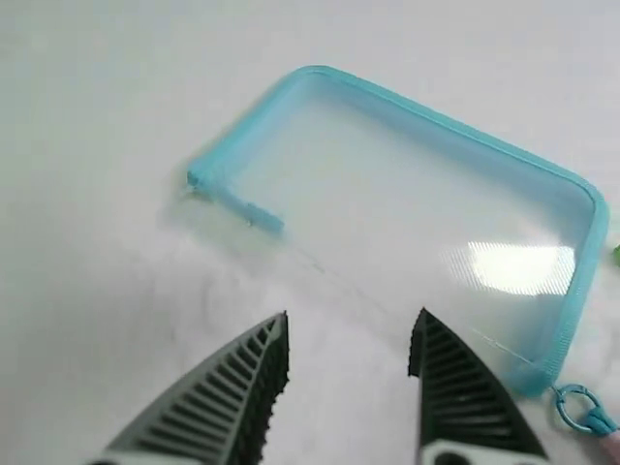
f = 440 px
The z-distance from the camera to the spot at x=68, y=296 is 250 millimetres.
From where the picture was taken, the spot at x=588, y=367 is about 229 millimetres away.
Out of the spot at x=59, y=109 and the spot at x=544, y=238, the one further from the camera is the spot at x=59, y=109.
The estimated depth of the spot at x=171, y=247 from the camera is 266 millimetres.
